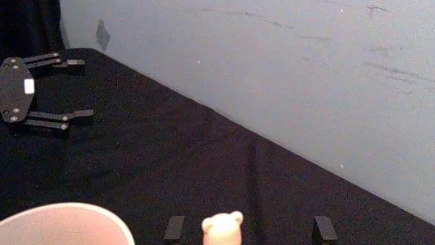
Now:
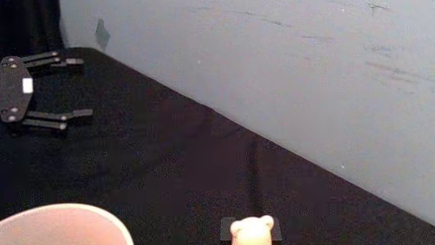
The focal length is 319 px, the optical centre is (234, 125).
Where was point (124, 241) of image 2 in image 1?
[125, 240]
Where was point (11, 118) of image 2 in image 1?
[13, 118]
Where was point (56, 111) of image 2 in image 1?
[57, 112]
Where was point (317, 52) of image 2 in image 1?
[316, 52]
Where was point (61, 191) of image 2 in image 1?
[62, 191]
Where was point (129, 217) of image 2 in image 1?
[130, 216]
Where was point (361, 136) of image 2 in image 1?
[359, 135]
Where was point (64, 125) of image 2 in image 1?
[65, 125]
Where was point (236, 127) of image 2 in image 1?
[236, 127]
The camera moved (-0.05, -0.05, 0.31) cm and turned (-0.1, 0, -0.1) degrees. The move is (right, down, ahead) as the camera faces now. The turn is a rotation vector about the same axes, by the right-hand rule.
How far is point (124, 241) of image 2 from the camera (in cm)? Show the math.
In image 1: (125, 240)
Lens distortion: small
Corrected for the turn = (125, 240) rotated by (0.1, 0, 0.1) degrees = (125, 239)
Disparity in y = 239 - 241 = -2 px, too small to triangulate
Depth by eye ≈ 24.1 cm
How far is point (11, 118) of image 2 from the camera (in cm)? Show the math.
In image 1: (13, 118)
Lens distortion: small
Corrected for the turn = (13, 118) rotated by (0.1, 0, 0.1) degrees = (13, 117)
Disparity in x = 13 - 11 = 2 px, too small to triangulate
Depth by eye ≈ 28.9 cm
